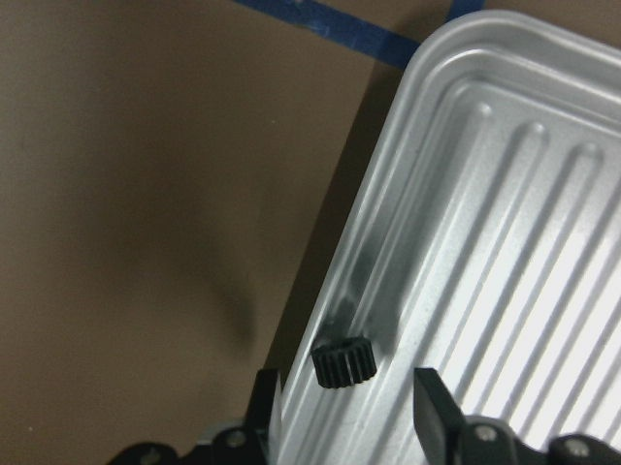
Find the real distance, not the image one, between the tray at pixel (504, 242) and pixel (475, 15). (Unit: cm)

I'd say 7.7 cm.

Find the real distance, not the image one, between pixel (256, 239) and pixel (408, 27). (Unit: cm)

I'd say 9.1 cm.

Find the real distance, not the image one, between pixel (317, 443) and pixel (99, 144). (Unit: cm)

I'd say 14.3 cm.

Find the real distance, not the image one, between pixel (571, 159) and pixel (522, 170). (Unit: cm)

I'd say 1.7 cm.

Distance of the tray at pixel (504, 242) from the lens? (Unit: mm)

The tray at pixel (504, 242) sits about 163 mm away.

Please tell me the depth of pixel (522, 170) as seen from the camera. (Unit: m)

Approximately 0.158 m.

